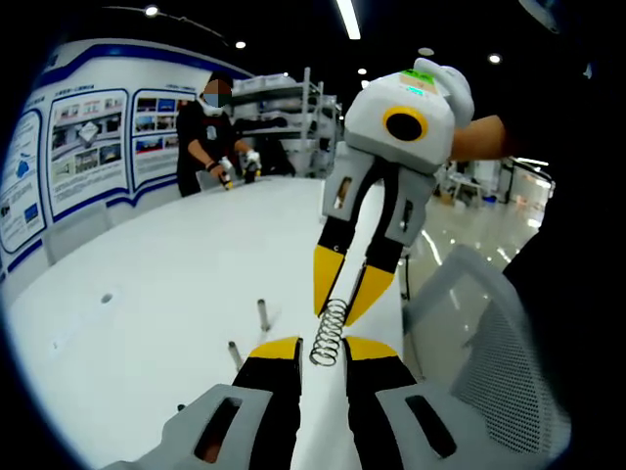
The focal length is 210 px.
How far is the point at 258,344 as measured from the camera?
27.2 centimetres

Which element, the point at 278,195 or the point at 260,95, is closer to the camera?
the point at 278,195

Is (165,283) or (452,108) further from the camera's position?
(165,283)

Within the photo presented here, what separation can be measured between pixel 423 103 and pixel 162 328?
43.2 centimetres

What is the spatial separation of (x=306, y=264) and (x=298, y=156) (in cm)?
219.5

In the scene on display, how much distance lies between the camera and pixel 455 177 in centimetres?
402.2

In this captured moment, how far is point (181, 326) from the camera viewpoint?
27.4 cm

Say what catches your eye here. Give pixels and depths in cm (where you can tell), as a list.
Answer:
- person (218, 128): 119.5 cm
- spring (329, 331)

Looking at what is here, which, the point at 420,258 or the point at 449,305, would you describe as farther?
the point at 420,258

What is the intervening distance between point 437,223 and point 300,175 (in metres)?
2.129

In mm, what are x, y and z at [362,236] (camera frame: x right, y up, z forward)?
(138, 12, 646)

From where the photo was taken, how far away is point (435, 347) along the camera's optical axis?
9.57 inches

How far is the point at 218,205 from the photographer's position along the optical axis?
92.0cm

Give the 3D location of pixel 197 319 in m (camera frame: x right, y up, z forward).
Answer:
(-0.210, -0.137, 0.295)

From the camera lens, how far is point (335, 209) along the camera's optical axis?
14.3 cm

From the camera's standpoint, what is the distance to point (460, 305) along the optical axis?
0.240 metres

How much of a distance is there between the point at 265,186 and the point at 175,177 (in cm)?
158.5

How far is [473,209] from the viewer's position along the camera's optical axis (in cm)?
379.0
